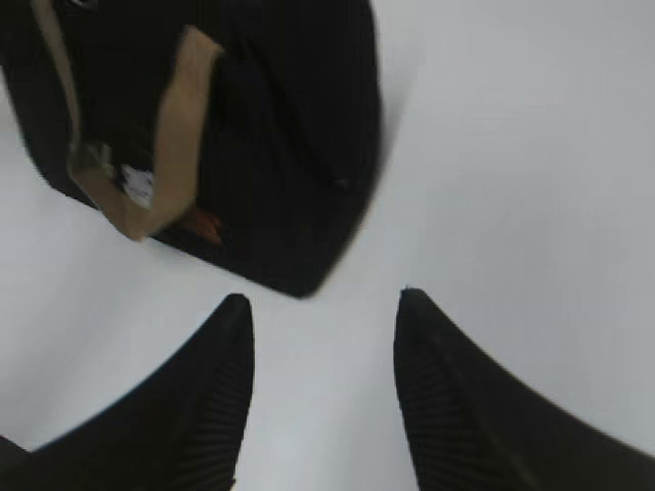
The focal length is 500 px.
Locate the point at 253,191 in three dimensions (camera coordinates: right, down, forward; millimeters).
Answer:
(-46, -21, 304)

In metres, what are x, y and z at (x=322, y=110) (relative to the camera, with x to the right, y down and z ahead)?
(-0.004, -0.071, 0.306)

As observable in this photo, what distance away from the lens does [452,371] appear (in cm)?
8.4

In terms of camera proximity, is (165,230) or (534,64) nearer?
(165,230)

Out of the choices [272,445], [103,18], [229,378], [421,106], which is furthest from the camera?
[421,106]

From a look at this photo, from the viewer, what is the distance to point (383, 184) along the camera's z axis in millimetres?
417

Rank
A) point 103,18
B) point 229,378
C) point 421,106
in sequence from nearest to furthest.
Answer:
point 229,378, point 103,18, point 421,106

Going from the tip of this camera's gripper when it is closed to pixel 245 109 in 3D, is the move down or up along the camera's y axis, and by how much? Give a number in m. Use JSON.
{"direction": "up", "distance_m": 0.090}

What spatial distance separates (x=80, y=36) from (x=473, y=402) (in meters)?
0.310

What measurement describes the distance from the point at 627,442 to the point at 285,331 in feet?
0.763

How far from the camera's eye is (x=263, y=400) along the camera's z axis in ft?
1.141

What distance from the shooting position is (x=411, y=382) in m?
0.103

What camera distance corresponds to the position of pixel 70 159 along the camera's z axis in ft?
1.181

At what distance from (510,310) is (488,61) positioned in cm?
23.8

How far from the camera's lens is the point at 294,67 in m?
0.279

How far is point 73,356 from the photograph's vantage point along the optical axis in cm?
37.6

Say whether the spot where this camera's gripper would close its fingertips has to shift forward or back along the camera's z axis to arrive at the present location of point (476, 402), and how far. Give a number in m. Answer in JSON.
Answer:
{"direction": "back", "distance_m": 0.046}

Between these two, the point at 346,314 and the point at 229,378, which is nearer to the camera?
the point at 229,378

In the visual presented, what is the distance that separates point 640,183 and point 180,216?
0.352 meters

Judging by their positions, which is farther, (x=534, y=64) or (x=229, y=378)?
(x=534, y=64)

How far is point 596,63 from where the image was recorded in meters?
0.455

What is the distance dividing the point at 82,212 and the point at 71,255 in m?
0.040

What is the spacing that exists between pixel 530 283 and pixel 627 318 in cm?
6.6

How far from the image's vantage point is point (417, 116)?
17.58 inches

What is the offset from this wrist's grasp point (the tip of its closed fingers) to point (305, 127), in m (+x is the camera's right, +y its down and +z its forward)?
(-0.014, -0.086, 0.184)

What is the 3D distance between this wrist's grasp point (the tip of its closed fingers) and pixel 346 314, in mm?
252

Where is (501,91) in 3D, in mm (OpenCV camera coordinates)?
(154, -121, 450)
